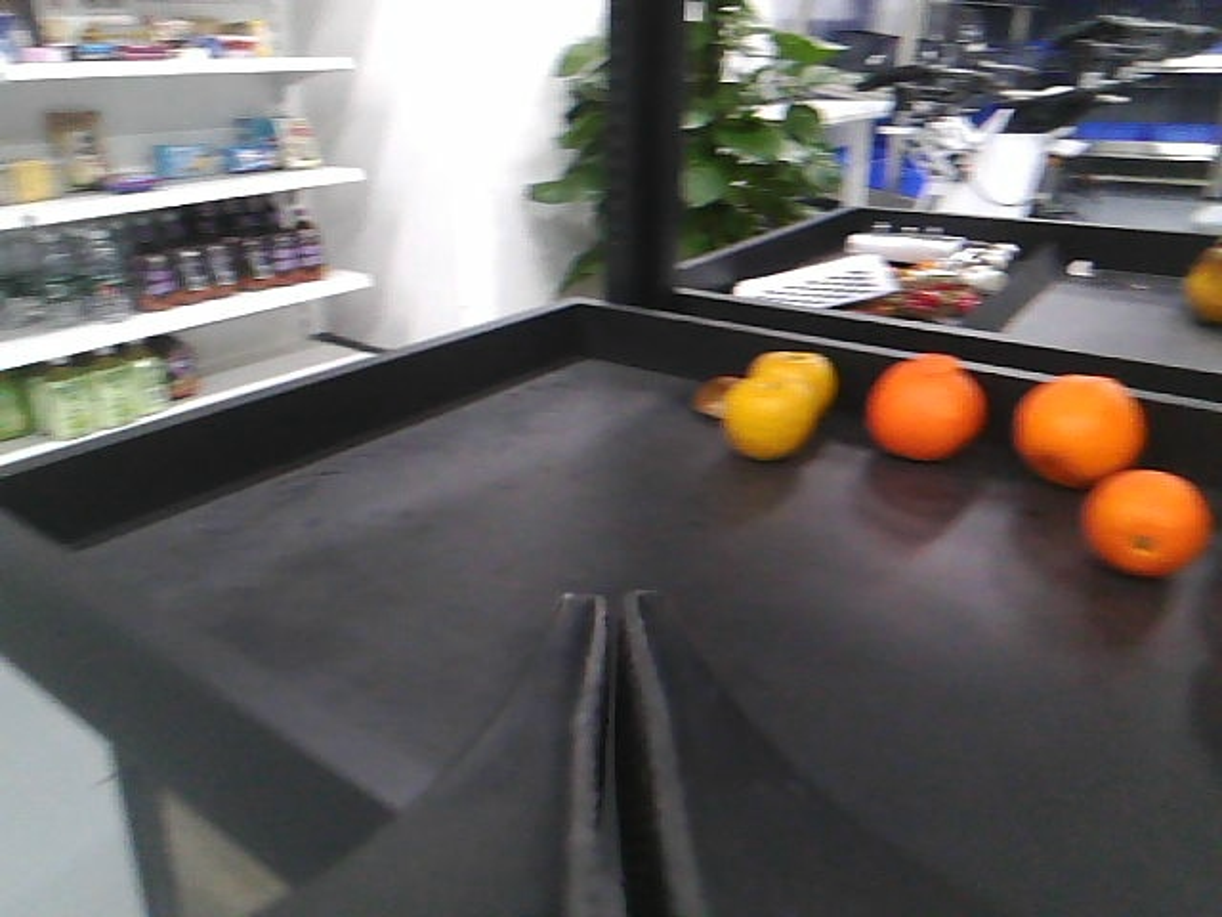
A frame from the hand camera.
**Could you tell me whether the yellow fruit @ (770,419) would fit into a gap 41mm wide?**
no

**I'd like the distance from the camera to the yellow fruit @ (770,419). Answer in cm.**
86.1cm

